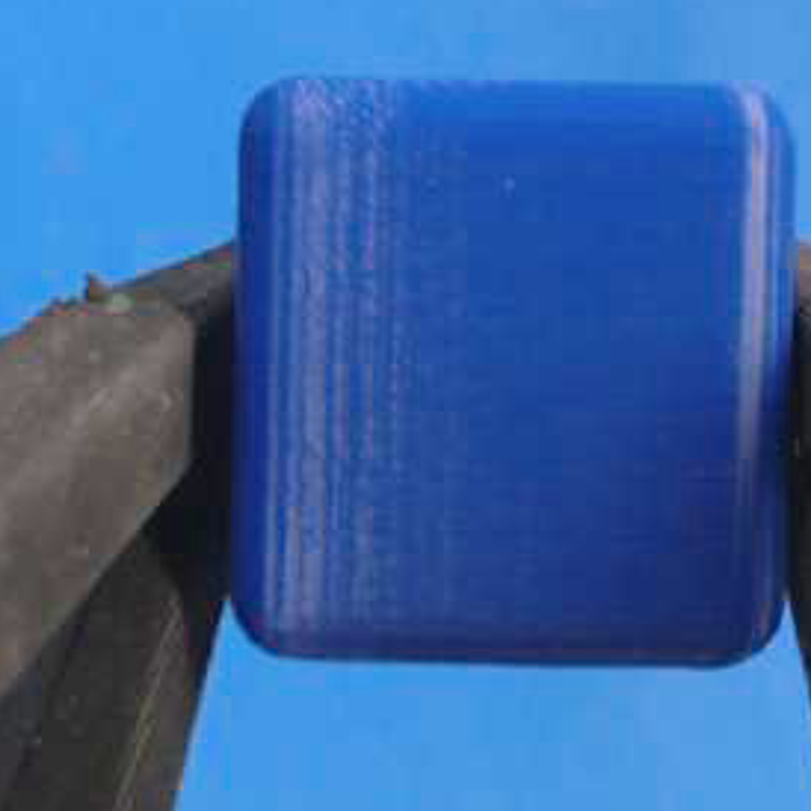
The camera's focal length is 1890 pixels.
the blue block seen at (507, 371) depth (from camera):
12.8 centimeters
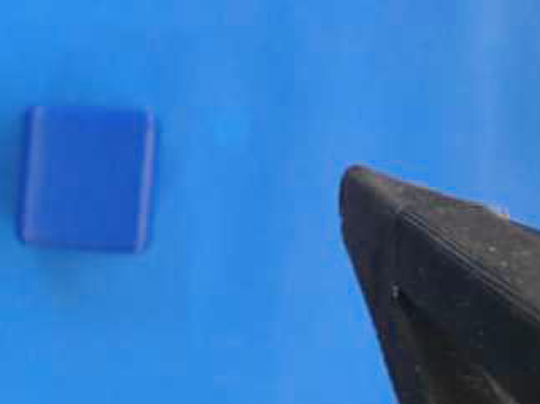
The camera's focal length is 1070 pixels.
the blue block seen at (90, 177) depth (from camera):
29.9 centimeters
